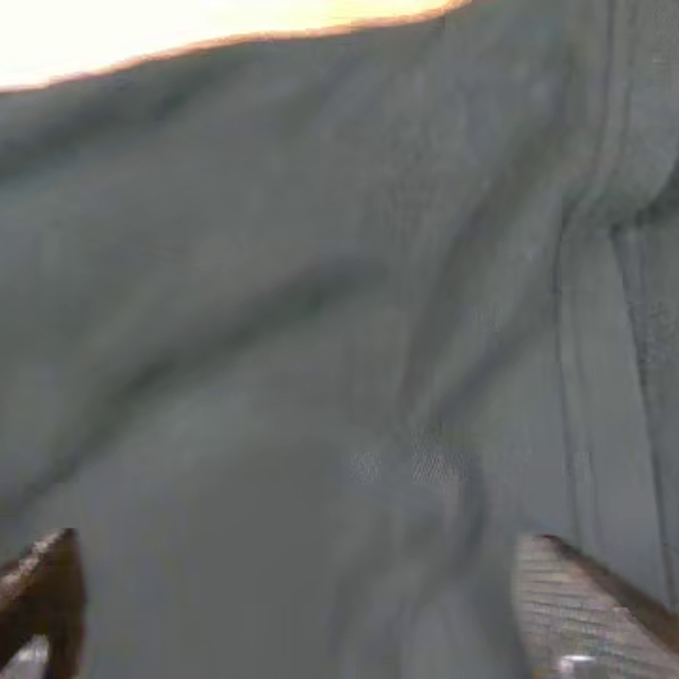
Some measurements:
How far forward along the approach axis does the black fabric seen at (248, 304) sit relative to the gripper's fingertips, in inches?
The black fabric seen at (248, 304) is 4.1 in ahead.

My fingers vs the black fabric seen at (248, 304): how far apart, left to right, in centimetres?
About 2.1 cm left.

